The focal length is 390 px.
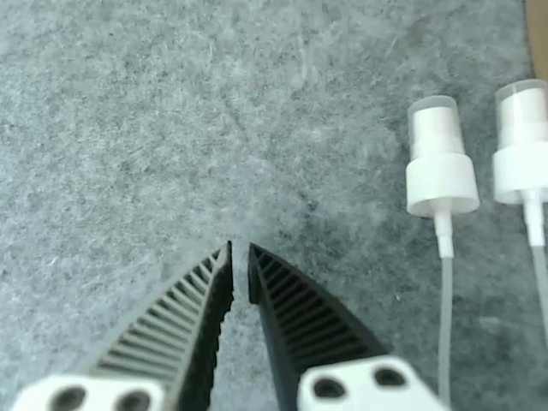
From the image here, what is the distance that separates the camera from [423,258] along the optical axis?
0.13 m

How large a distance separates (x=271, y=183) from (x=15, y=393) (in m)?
0.12

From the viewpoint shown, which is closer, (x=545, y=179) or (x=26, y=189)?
(x=545, y=179)

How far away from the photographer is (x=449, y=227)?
0.380 feet

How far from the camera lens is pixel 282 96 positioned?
5.84 inches

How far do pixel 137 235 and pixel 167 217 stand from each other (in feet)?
0.04

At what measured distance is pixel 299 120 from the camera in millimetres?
146

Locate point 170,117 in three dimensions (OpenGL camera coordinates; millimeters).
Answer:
(-41, 36, -153)

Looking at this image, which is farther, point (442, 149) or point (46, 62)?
point (46, 62)

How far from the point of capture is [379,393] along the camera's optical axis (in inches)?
2.88

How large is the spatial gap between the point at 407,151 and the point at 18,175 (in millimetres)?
153

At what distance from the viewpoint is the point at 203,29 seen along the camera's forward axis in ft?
0.52

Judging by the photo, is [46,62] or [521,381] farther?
[46,62]

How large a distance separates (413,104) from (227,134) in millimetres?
69

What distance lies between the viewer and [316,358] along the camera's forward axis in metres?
0.09

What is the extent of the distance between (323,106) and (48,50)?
4.73 inches

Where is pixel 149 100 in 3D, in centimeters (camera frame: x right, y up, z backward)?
(-5.0, 4.4, -15.5)

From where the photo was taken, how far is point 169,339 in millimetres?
90

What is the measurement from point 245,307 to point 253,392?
0.03 meters

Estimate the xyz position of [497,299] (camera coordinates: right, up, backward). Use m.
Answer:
(0.074, -0.029, -0.128)

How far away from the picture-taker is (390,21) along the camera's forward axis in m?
0.15
